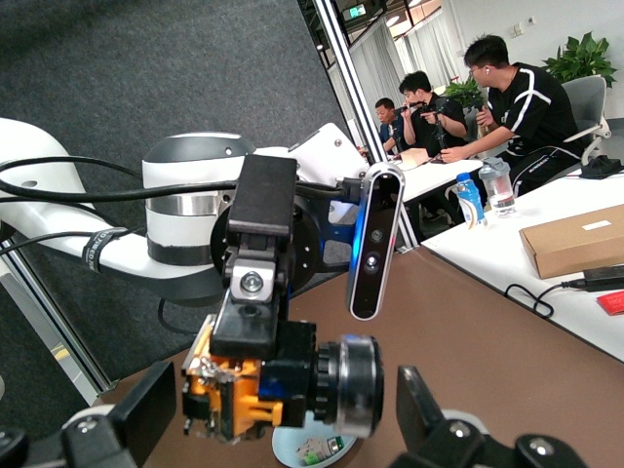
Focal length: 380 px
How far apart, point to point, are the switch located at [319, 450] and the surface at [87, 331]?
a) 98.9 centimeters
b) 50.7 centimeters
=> a) 98.9 centimeters
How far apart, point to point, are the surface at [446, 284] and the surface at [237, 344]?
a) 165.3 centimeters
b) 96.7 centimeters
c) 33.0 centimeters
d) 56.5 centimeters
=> b) 96.7 centimeters
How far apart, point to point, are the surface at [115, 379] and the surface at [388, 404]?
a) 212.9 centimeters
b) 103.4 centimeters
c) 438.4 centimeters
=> b) 103.4 centimeters
